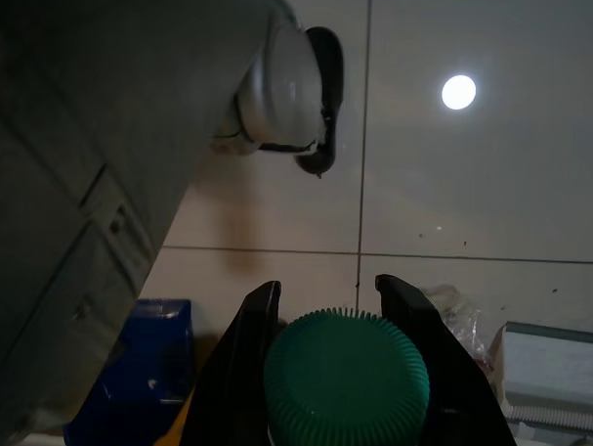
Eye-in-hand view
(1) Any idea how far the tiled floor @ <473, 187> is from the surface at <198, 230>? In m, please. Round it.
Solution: Straight line: 0.42 m.
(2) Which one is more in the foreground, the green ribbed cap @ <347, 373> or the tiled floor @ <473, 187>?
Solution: The nearer one is the green ribbed cap.
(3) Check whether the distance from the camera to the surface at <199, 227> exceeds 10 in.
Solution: yes
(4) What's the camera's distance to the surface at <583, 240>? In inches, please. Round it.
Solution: I'd say 22 in.
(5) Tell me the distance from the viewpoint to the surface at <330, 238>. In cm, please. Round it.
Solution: Its depth is about 61 cm.
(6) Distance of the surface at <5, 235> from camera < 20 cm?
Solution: yes
